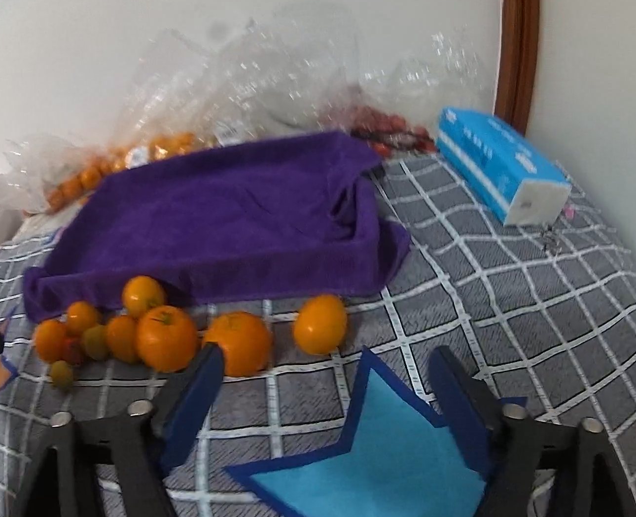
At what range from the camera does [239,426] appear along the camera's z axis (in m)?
0.15

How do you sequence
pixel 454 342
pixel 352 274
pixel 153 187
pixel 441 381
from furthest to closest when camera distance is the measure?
pixel 153 187 → pixel 352 274 → pixel 454 342 → pixel 441 381

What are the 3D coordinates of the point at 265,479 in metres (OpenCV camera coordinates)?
(-0.028, 0.112, 0.124)

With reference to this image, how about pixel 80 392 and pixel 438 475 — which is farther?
pixel 80 392

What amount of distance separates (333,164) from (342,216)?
107mm

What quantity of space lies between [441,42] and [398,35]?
91mm

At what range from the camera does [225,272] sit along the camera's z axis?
8.03 inches

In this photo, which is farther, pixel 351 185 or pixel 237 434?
pixel 351 185

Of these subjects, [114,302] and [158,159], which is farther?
[158,159]

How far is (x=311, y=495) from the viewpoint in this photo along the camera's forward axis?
0.385 ft

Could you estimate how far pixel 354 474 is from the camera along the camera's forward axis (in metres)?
0.12

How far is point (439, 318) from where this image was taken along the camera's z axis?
7.11 inches

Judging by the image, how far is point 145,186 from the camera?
13.65 inches

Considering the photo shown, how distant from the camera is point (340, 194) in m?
0.25

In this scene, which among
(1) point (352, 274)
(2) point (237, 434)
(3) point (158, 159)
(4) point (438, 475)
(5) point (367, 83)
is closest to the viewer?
(4) point (438, 475)

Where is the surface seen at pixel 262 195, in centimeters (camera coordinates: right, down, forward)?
(-5.9, -6.6, 31.3)

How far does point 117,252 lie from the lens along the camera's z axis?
0.27 meters

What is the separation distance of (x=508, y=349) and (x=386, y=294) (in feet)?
0.31

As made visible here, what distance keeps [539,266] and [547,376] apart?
103 mm

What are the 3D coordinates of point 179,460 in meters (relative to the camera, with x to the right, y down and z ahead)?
(-0.037, 0.053, 0.061)

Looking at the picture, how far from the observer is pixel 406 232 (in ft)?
0.74

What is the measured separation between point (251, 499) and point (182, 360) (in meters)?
0.09

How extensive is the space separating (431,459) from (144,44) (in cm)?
62.8
